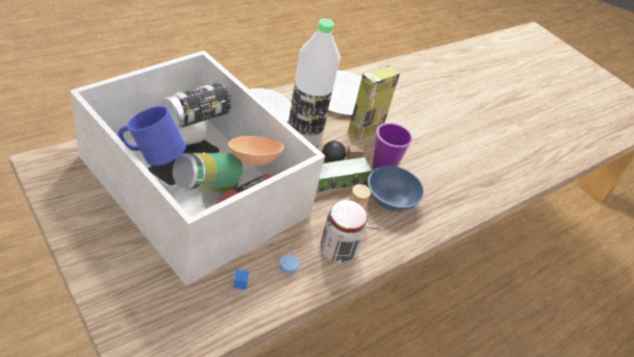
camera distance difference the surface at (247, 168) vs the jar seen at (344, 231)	0.2 meters
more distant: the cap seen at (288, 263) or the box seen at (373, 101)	The box
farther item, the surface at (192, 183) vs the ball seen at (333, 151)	The ball seen at (333, 151)
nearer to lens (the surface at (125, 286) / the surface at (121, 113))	The surface at (125, 286)
